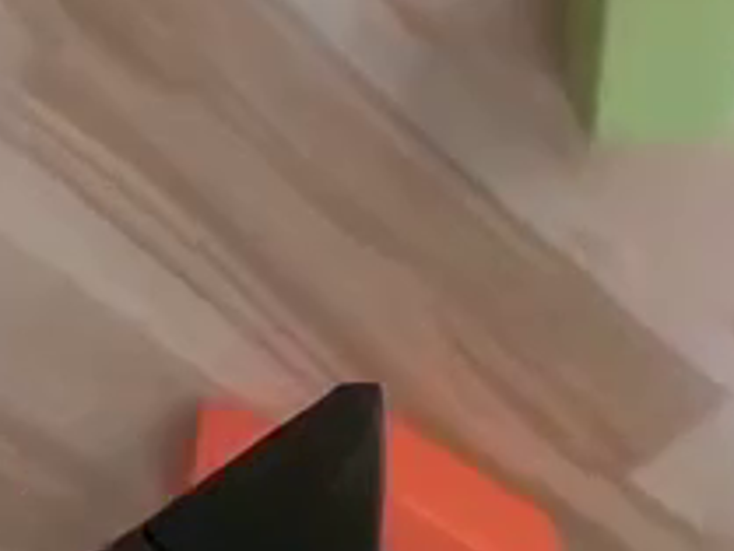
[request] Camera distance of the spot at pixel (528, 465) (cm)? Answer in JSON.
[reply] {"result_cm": 28.5}
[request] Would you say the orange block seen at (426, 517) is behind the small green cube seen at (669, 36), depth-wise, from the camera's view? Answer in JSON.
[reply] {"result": true}
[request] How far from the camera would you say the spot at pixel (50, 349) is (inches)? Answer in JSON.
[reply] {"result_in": 10.3}
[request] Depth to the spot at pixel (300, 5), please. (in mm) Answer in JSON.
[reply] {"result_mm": 221}
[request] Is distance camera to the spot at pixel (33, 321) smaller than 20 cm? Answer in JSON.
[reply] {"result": false}
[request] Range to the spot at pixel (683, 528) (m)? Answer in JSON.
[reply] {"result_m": 0.300}
